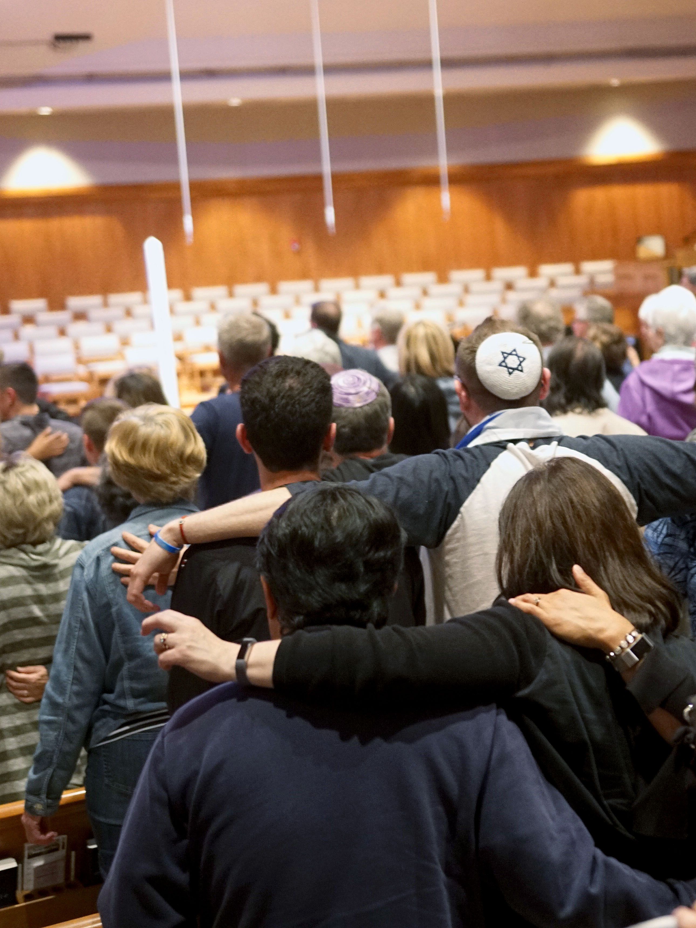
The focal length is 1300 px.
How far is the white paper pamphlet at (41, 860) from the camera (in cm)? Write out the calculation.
Opposite edges: (58, 835), (58, 886)
Physical size: about 12.0 cm
Apparent size = 886 - 835 = 51 px
Distance = focal length * physical size / apparent size = 1300 * 12.0 / 51 = 305.9 cm
